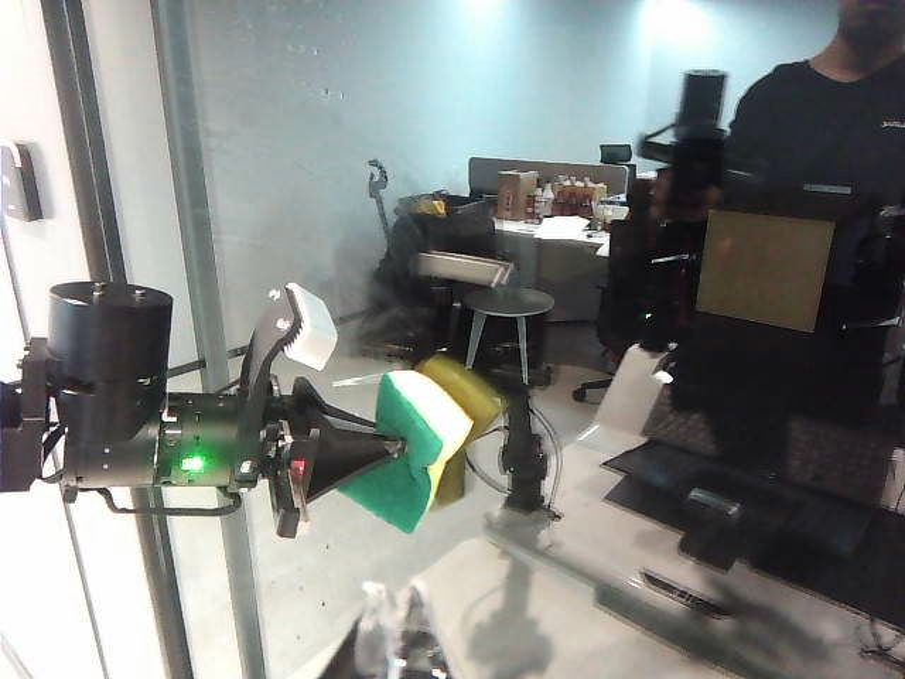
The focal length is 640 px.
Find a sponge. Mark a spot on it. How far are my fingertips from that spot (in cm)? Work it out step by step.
Where the fingertips would meet: pixel (400, 587), depth ≈ 9.6 cm
Sponge: pixel (413, 450), depth ≈ 44.1 cm
Ahead = object depth − fingertip depth = 44.1 − 9.6 = 34.5 cm
Right of the fingertips ≈ -2.3 cm
Down from the fingertips ≈ 4.0 cm
Straight-line distance = √(ahead² + right² + down²) = √(34.5² + (-2.3)² + 4.0²) = 34.8 cm
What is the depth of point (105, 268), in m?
0.618
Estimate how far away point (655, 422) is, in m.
1.400
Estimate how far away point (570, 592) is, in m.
1.022
